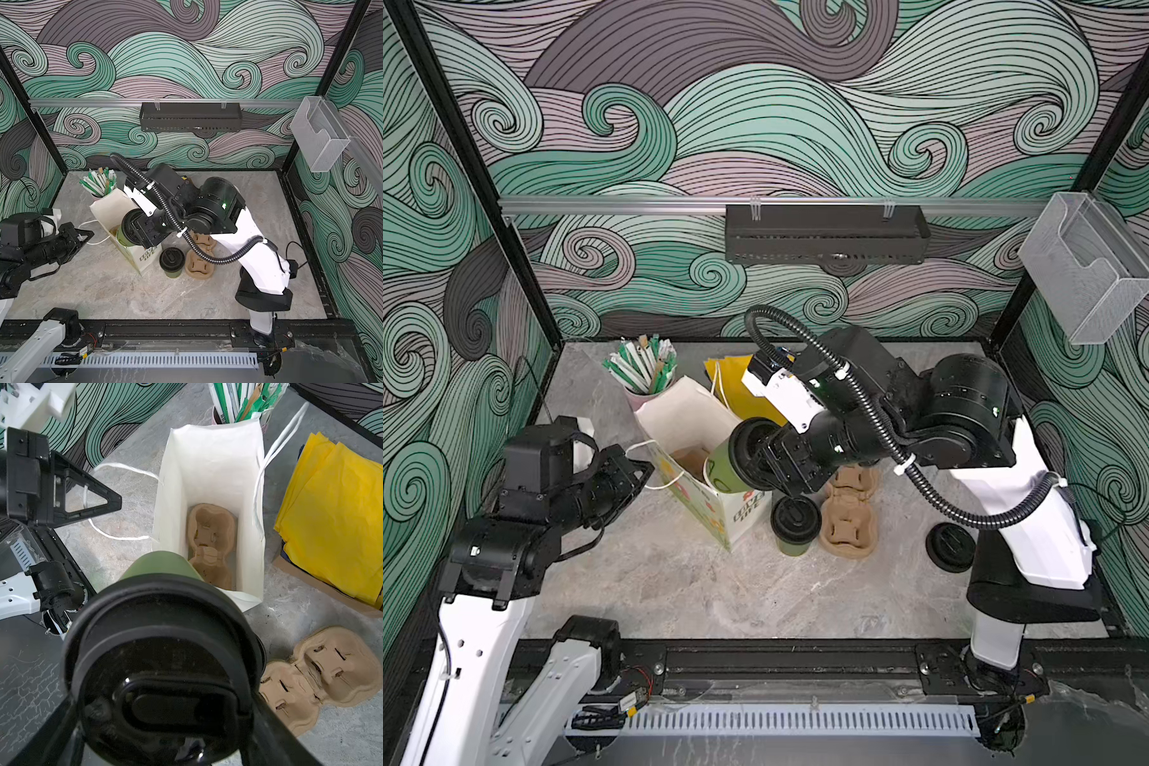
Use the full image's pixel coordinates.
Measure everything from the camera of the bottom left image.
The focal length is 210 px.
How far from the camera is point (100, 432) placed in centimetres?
58.5

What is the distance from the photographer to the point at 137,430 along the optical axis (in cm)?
60.6

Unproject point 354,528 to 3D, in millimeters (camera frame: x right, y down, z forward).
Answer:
(305, -82, 460)

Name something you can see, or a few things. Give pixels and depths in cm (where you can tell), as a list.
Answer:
- black sip lid [161,681]: 7.7 cm
- takeout coffee [157,564]
- brown pulp carrier [210,539]: 48.4 cm
- open paper bag [210,466]: 34.2 cm

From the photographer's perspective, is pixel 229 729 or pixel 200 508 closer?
pixel 229 729

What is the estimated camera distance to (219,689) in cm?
8.0

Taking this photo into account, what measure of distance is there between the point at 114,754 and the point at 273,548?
494mm

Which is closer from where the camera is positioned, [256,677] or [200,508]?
[256,677]

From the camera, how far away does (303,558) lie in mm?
440

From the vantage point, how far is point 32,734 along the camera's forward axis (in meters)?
0.447

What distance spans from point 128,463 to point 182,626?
24.55 inches

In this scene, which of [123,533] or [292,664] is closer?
[292,664]

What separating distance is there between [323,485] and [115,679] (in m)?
0.502

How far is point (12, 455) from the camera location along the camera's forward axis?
0.145 m

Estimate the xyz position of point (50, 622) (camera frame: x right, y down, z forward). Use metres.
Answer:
(-0.354, 0.113, 0.498)

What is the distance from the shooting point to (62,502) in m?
0.192

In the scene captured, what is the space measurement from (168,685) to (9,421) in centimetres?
24.6

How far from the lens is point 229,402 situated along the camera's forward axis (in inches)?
16.45
